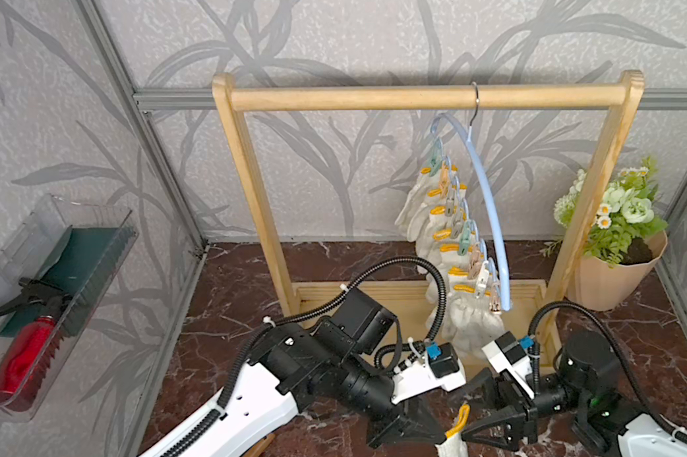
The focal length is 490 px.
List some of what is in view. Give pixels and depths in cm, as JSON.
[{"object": "red spray bottle", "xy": [28, 352], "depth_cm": 60.5}, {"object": "potted white flower plant", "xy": [627, 237], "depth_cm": 85.8}, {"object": "green cloth in tray", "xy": [80, 261], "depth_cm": 76.7}]
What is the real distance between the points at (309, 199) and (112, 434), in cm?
64.2
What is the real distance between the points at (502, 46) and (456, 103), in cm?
38.1
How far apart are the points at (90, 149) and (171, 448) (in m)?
0.69
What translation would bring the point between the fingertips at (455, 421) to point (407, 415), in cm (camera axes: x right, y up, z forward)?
-6.6, 3.6, -10.1
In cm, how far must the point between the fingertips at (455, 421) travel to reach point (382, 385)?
14.0
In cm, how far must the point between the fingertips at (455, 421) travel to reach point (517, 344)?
14.2
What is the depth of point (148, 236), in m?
1.06
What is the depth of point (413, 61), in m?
0.93
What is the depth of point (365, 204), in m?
1.19
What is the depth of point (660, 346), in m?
1.04
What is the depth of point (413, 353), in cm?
57.6
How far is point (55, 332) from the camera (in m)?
0.61
